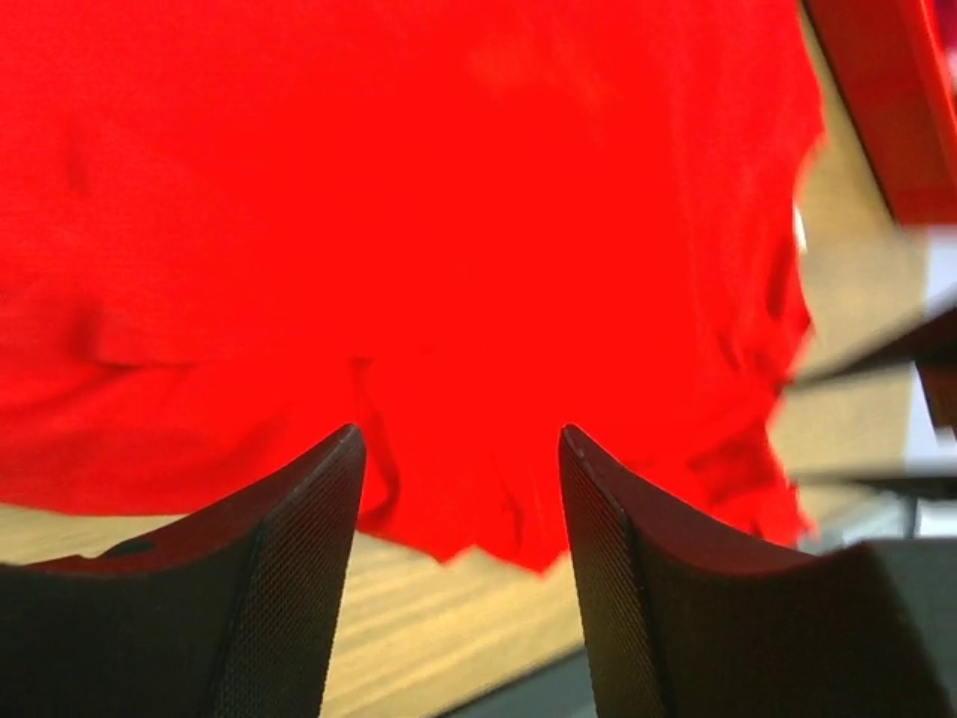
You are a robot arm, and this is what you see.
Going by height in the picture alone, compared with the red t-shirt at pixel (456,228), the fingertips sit lower.
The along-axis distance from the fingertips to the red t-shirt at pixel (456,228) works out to 143 millimeters.
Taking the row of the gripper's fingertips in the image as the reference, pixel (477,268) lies above it.
